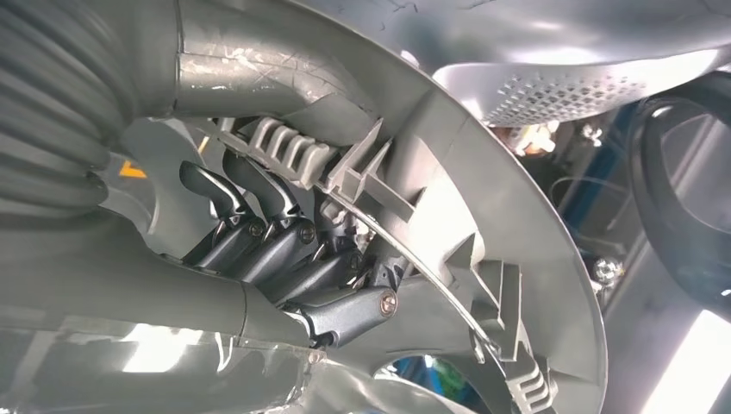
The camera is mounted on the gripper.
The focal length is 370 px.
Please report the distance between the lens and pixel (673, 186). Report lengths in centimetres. 29.1 centimeters.
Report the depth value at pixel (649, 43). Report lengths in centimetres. 15.2 centimeters.
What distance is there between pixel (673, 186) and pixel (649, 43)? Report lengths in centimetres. 19.4 centimeters.
